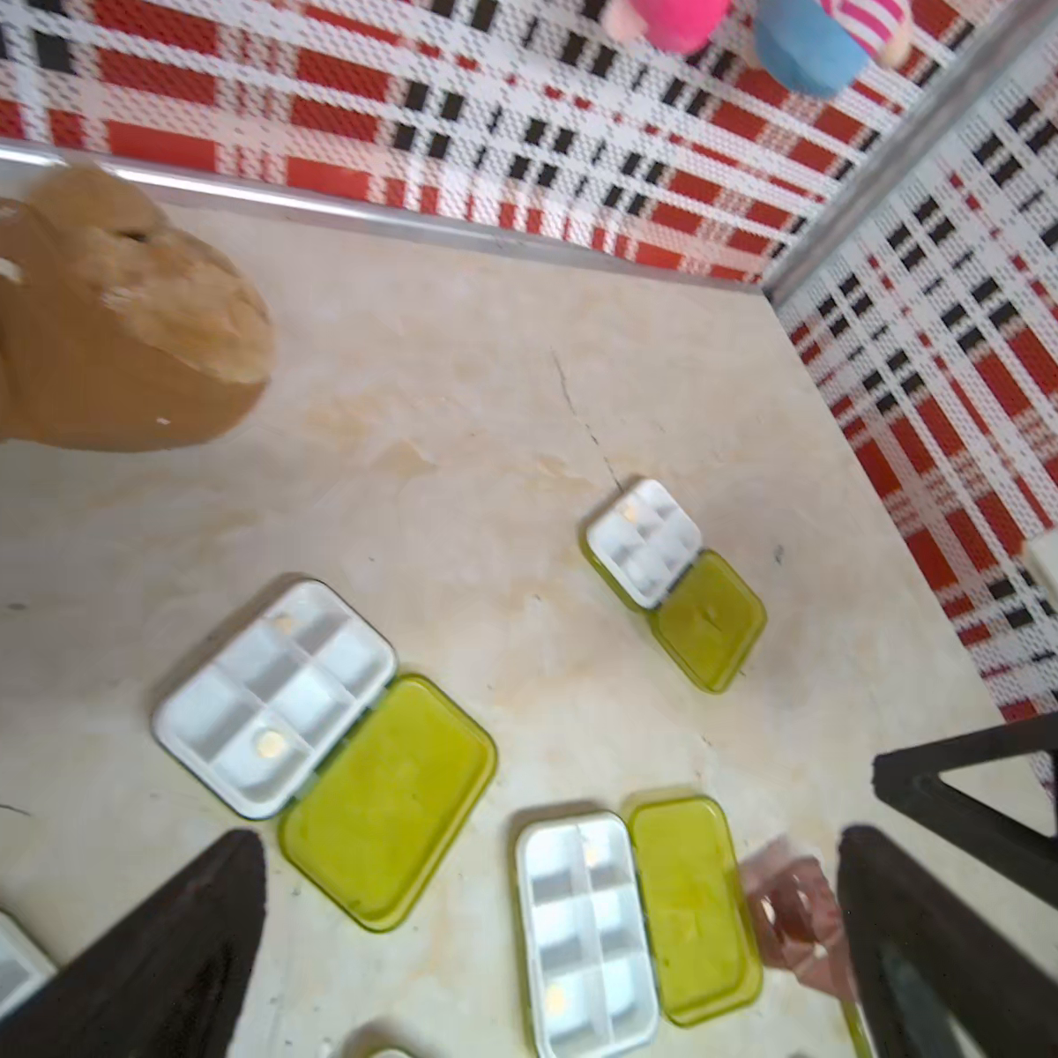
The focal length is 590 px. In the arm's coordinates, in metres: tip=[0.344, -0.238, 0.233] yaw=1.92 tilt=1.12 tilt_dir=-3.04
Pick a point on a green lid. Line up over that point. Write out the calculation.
Green lid: at (370, 828)
Where the gripper would land: (320, 918)
Gap right in the image ≈ 0.015 m
Gap up in the image ≈ 0.034 m
Image right, in the arm's axes = (cos(yaw), sin(yaw)) = (cos(1.92), sin(1.92)) = (-0.342, 0.940)
Image up, in the arm's axes = (-sin(yaw), cos(yaw)) = (-0.940, -0.342)
Move = gap right × image right + gap up × image up = 0.015 × (-0.342, 0.940) + 0.034 × (-0.940, -0.342) = (-0.037, 0.002) m
Target = tip + move = (0.344, -0.238) + (-0.037, 0.002) = (0.307, -0.236) m
Length of the move = √((-0.037)² + 0.002²) = 0.037 m
Lined up already (within 0.02 m)? 0.037 ≥ 0.02, so no
